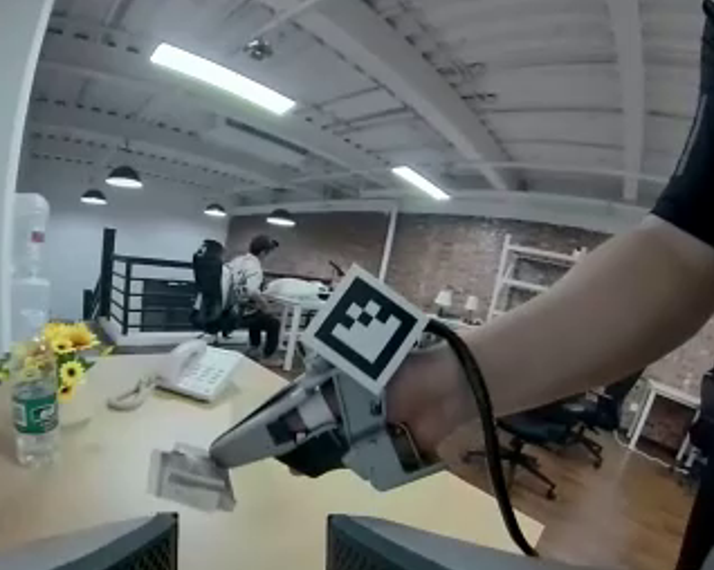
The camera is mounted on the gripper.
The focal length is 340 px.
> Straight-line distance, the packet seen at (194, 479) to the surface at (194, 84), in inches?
152.6
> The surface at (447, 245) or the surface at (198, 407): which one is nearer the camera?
surface at (198, 407)
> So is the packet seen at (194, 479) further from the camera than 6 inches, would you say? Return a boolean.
true
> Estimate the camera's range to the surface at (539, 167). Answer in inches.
153.6
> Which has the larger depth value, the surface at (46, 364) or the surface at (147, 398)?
surface at (147, 398)
